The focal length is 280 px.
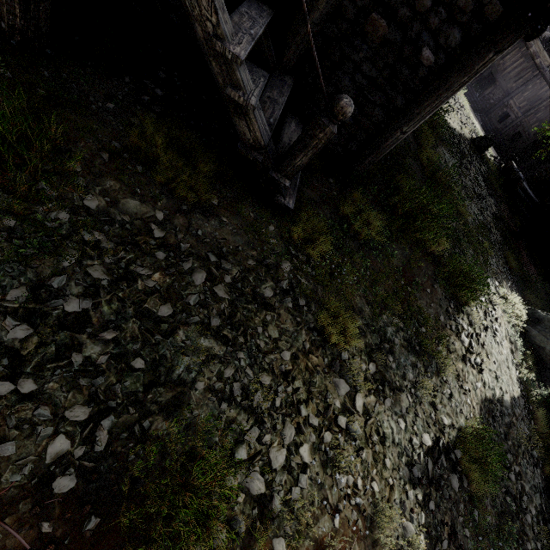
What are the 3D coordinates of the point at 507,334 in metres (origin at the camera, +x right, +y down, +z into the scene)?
(6.97, 1.79, 8.24)

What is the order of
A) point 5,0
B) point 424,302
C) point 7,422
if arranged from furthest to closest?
1. point 424,302
2. point 5,0
3. point 7,422

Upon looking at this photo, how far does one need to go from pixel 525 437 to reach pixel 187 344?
7.98 meters

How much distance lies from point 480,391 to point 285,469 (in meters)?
5.46

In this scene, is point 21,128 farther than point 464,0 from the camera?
No

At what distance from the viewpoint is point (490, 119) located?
27.0m

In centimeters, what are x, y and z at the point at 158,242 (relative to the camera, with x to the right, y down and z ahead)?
(-138, -38, 325)

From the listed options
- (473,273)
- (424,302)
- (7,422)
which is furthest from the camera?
(473,273)

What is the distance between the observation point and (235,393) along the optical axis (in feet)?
10.0

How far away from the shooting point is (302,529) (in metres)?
2.80

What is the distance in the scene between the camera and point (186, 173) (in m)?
3.79

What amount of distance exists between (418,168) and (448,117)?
7726 millimetres

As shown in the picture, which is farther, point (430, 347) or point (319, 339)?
point (430, 347)

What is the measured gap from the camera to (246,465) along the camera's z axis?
9.24 ft

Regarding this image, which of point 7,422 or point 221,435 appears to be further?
point 221,435

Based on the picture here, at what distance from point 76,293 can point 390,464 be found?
461cm

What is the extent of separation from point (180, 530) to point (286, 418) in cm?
150

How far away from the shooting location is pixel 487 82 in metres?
32.1

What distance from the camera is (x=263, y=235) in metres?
4.09

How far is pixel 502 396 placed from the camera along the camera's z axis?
21.4ft

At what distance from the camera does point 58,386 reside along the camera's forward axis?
225 centimetres

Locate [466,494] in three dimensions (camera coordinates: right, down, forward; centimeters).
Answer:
(323, 371, 464)

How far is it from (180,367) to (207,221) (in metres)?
1.94
